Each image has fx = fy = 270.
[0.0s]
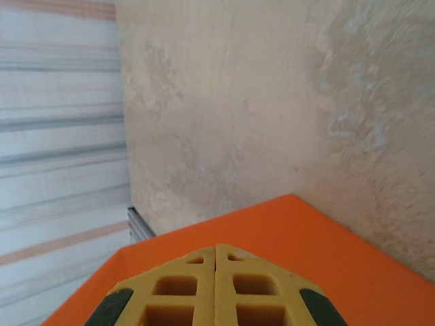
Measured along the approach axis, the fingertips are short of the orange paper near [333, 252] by 0.054 m.
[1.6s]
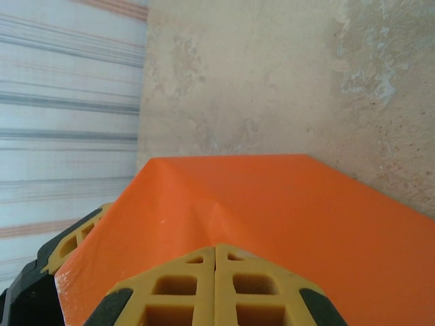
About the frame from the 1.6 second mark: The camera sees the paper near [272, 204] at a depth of 0.141 m.
